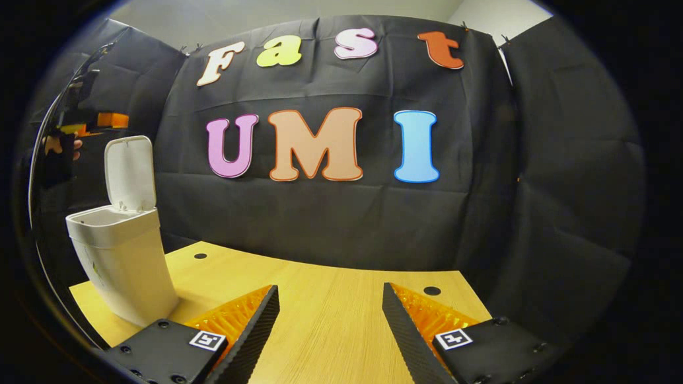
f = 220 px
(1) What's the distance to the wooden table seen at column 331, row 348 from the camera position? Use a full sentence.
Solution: Seen from the camera, the wooden table seen at column 331, row 348 lies at a depth of 307 mm.
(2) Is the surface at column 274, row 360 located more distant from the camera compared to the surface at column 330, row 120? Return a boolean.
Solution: false
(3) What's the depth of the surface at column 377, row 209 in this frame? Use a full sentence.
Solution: The surface at column 377, row 209 has a depth from the camera of 747 mm.
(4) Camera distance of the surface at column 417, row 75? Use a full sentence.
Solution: In this image, the depth of the surface at column 417, row 75 is roughly 711 mm.
